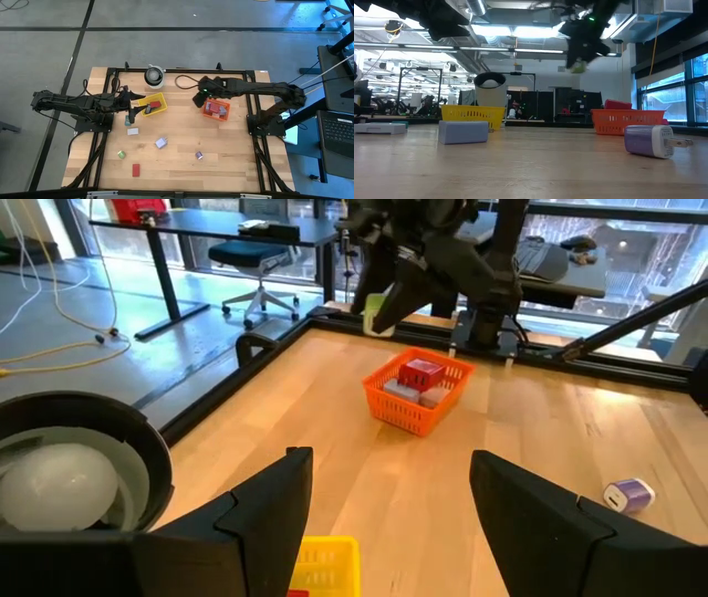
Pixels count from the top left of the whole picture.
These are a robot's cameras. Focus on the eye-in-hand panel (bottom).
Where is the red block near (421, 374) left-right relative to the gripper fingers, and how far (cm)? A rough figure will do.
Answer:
Right 8 cm.
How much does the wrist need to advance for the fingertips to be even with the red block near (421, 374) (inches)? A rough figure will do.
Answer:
About 15 in.
